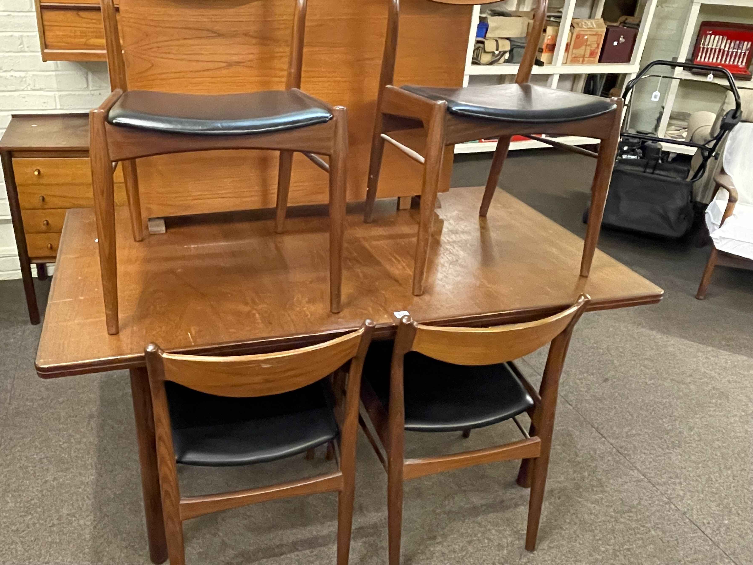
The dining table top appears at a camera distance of 1.94 metres.
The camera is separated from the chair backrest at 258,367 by 1.49 metres.
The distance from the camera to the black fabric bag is 3.51 metres.
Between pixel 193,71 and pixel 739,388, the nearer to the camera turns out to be pixel 193,71.
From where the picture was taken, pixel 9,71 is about 2.72 metres away.
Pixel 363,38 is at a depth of 2.13 metres.
